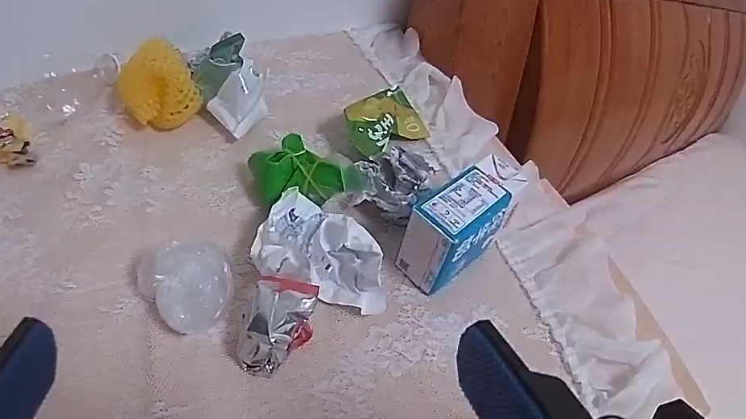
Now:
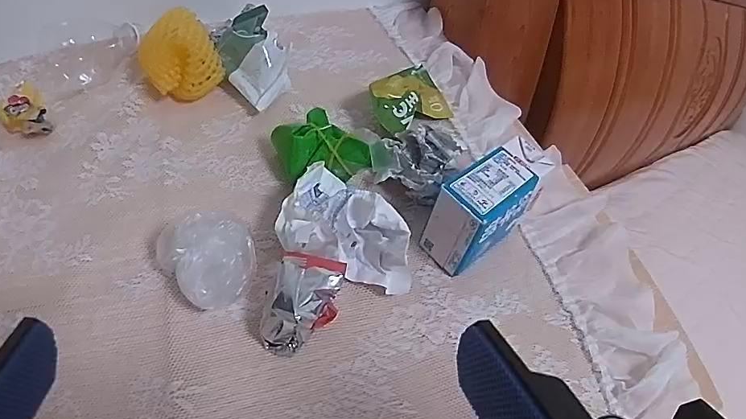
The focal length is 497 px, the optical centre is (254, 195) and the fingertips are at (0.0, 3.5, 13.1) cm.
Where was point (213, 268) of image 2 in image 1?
[191, 293]
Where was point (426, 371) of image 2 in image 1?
[404, 388]
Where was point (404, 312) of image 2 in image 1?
[380, 331]
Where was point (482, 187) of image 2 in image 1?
[454, 207]
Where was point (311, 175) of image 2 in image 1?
[286, 200]
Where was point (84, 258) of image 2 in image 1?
[68, 285]
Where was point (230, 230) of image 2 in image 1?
[206, 256]
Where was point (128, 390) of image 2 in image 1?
[111, 411]
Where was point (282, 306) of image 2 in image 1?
[258, 329]
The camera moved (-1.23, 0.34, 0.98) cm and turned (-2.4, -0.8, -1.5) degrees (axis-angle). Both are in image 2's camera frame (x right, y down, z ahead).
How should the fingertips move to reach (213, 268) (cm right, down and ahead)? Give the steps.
Same point in image 1: (191, 293)
Lens distortion: small
Without the rotation = (191, 293) rotated by (2.4, 0.8, 1.5) degrees = (196, 270)
Shift in x = 196 - 213 = -17 px
Pixels from centre = 196 - 254 = -58 px
Depth = (focal length * move right - pixels from centre * move ahead) / shift = (497 * (-1.23) - (-58) * 0.98) / (-17) = (-611.31 - (-56.84)) / (-17) = -554.47 / (-17) = 32.6 cm
Right of the camera = (x - centre x) * depth / focal length = (213 - 254) * 32.6 / 497 = -2.7 cm
Down from the camera = (y - centre y) * depth / focal length = (268 - 195) * 32.6 / 497 = 4.8 cm
From the fingertips = (right, down, depth) - fingertips = (-2.7, 4.8, 32.6) - (0.0, 3.5, 13.1) = (-2.7, 1.3, 19.5) cm
Between the fingers? no
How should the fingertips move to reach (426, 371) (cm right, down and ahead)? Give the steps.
Same point in image 1: (404, 388)
Lens distortion: too large to triangulate
Estimated depth ≈ 29.3 cm
Right of the camera ≈ 11.1 cm
Down from the camera ≈ 11.4 cm
From the fingertips = (right, down, depth) - fingertips = (11.1, 11.4, 29.3) - (0.0, 3.5, 13.1) = (11.1, 7.9, 16.2) cm
Between the fingers? no
